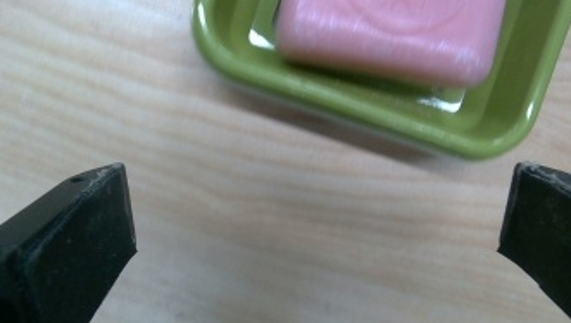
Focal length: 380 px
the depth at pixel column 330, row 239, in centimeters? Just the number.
16.6
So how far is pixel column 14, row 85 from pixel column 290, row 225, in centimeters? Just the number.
13.1
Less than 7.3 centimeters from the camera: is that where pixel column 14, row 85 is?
No
